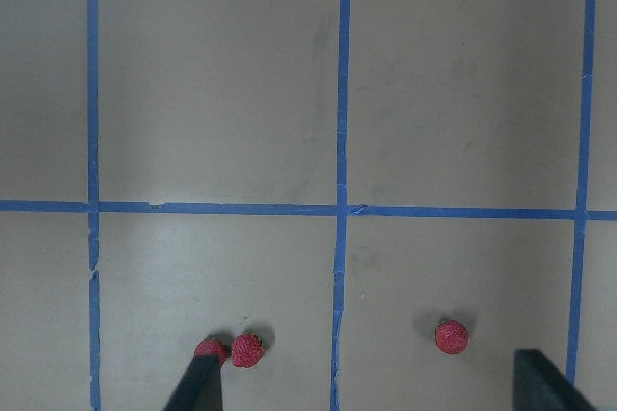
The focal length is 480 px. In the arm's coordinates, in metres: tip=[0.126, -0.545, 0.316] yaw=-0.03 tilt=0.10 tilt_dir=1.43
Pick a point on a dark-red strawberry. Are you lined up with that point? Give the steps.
Dark-red strawberry: pixel (246, 347)
Going straight down, the gripper lands at: (340, 247)
Offset right in the picture ≈ -0.091 m
Offset up in the picture ≈ -0.089 m
Picture right, in the arm's axes = (cos(yaw), sin(yaw)) = (cos(-0.03), sin(-0.03)) = (1.000, -0.030)
Picture up, in the arm's axes = (-sin(yaw), cos(yaw)) = (0.030, 1.000)
Move = offset right × picture right + offset up × picture up = -0.091 × (1.000, -0.030) + (-0.089) × (0.030, 1.000) = (-0.094, -0.086) m
New position = tip + move = (0.126, -0.545) + (-0.094, -0.086) = (0.032, -0.631) m
Distance to move = √((-0.094)² + (-0.086)²) = 0.127 m
Lined up (within 0.02 m)? 0.127 ≥ 0.02, so no
